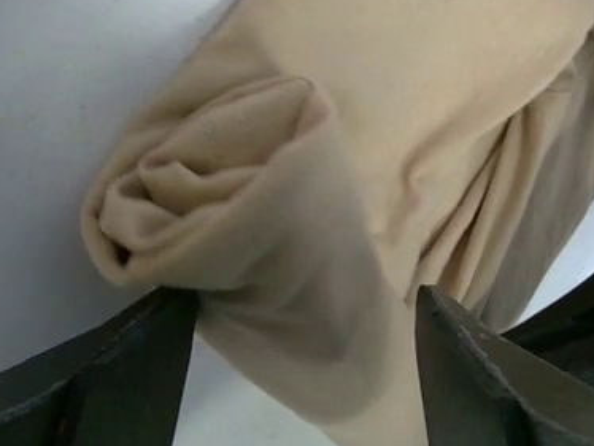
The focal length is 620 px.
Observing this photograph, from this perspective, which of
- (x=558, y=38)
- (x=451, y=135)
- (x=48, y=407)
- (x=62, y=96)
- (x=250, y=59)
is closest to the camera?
(x=48, y=407)

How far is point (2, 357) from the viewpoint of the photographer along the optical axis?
13.5 cm

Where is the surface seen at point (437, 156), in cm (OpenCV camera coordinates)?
(4.5, -2.2, 19.9)

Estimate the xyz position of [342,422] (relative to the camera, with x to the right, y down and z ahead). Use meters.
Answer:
(0.013, 0.058, 0.180)

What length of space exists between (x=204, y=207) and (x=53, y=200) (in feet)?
0.106

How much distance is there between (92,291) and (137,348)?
0.044m

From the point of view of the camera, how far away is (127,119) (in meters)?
0.137

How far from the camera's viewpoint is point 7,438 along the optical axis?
0.066 metres

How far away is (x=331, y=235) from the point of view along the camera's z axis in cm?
14.6

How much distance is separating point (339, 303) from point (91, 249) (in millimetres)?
61

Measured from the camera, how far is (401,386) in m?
0.192

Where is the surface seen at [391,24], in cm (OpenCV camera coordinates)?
(2.7, -5.6, 17.4)

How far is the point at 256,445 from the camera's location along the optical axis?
0.676 feet

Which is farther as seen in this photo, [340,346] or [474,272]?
[474,272]

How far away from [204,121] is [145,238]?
0.092 feet

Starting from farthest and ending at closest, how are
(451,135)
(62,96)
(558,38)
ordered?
1. (558,38)
2. (451,135)
3. (62,96)

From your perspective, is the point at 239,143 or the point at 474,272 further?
the point at 474,272

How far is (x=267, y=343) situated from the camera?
0.511ft

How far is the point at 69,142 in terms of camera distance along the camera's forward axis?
0.425 ft

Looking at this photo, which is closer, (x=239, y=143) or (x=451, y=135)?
(x=239, y=143)

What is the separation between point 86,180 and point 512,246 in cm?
19.5

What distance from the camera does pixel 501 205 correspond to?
0.786ft
